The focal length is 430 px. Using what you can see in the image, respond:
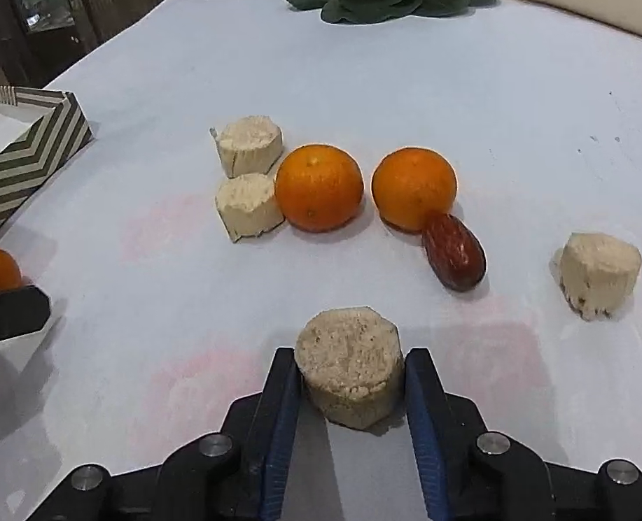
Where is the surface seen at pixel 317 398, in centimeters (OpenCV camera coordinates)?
(-0.1, 3.8, 11.4)

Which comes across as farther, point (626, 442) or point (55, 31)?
point (55, 31)

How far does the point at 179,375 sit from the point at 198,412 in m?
0.016

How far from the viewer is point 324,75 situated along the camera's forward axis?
251 mm

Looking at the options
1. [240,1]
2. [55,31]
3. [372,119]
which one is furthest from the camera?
[55,31]

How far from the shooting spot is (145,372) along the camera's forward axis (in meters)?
0.142

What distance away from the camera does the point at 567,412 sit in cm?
11.0

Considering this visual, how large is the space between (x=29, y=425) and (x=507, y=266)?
193 mm

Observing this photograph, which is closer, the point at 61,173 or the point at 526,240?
the point at 526,240

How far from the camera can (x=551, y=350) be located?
124mm

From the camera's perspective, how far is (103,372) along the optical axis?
0.144m

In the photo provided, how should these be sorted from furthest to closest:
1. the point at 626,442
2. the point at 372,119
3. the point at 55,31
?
the point at 55,31 → the point at 372,119 → the point at 626,442

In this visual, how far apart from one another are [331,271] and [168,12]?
1.452ft

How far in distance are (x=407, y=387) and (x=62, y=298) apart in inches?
6.03

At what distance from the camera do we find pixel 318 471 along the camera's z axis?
0.114 meters

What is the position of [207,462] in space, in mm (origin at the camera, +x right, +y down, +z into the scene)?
(-22, 38, 73)

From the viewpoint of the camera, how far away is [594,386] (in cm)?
11.3

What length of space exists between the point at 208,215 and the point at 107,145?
0.117 metres

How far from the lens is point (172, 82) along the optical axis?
0.932ft

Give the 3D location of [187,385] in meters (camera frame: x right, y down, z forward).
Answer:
(-0.045, 0.042, 0.137)

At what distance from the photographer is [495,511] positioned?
0.204 feet

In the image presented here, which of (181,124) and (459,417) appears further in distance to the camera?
(181,124)

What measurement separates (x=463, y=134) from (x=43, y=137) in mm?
243
